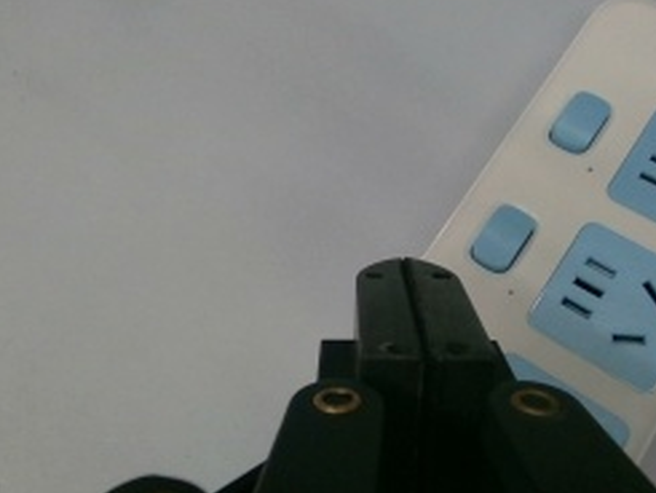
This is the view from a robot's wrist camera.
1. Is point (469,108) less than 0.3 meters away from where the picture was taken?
yep
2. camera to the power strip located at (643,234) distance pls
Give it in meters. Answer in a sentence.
The power strip located at (643,234) lies at roughly 0.146 meters from the camera.
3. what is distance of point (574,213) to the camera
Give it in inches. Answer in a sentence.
From the lens, point (574,213) is about 6.0 inches away.
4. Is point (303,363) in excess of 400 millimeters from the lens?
nope
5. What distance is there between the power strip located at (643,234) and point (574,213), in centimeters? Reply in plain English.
Straight-line distance, the power strip located at (643,234) to point (574,213): 1.8 centimeters.
